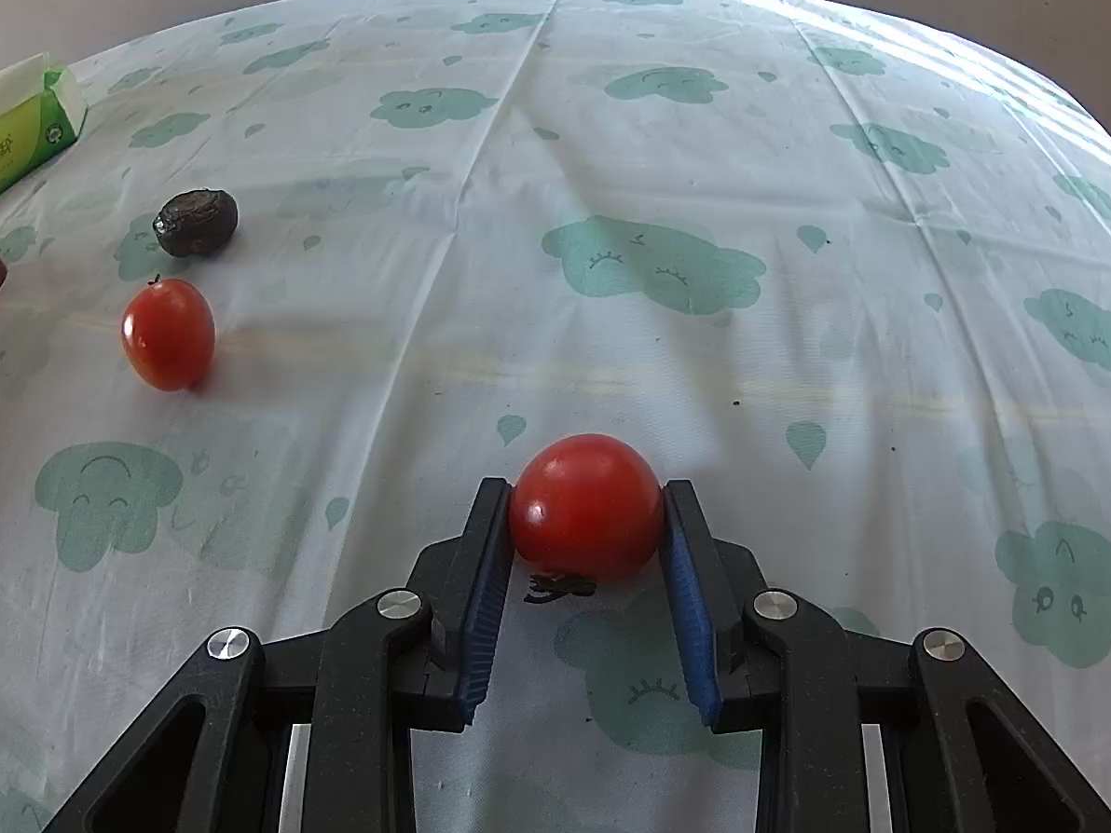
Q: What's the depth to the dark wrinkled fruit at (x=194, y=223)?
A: 0.176 m.
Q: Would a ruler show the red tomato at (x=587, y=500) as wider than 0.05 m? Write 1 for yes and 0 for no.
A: 0
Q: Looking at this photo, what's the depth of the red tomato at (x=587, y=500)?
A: 0.103 m.
